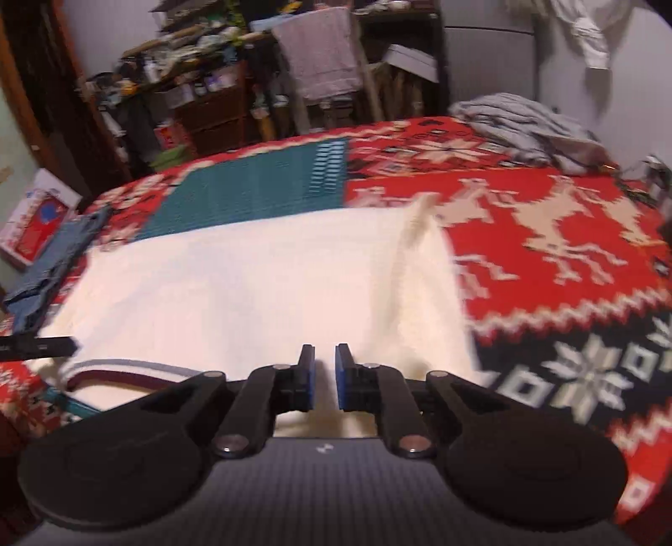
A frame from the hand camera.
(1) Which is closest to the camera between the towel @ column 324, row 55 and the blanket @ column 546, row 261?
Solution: the blanket
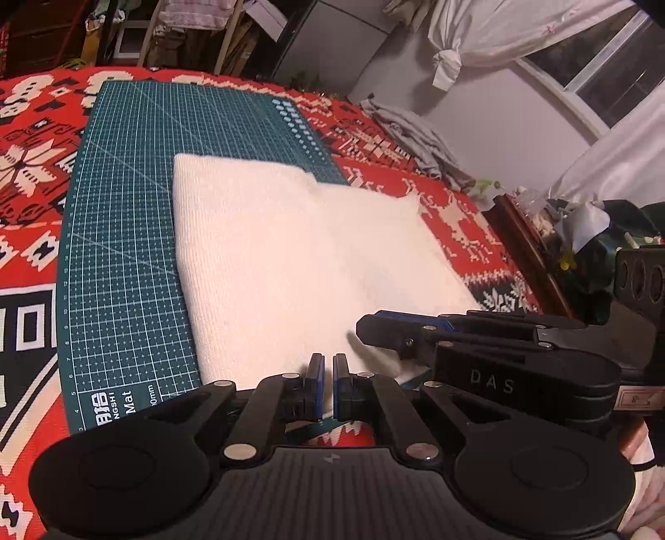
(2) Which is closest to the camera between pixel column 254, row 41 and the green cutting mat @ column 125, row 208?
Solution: the green cutting mat @ column 125, row 208
